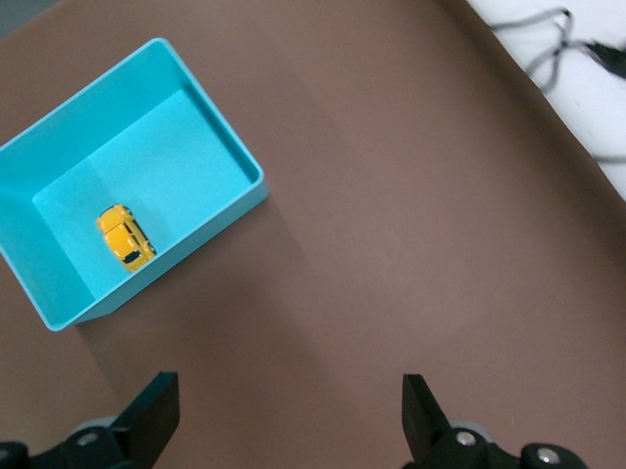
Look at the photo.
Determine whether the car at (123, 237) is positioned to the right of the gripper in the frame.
No.
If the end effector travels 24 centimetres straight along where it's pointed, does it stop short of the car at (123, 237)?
Yes.
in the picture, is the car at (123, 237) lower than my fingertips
No.
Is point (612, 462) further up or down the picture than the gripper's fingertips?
Down.
